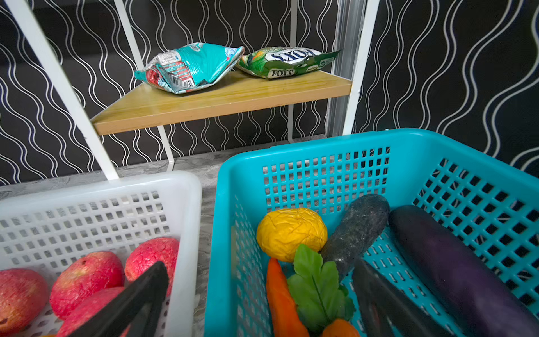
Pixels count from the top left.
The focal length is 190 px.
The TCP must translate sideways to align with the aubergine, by 17.2 cm right.
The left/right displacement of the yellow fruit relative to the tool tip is 3.4 cm right.
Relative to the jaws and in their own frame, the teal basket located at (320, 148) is 7.2 cm right, 0.4 cm up and 14.0 cm forward.
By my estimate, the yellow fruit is 19.2 cm from the camera.
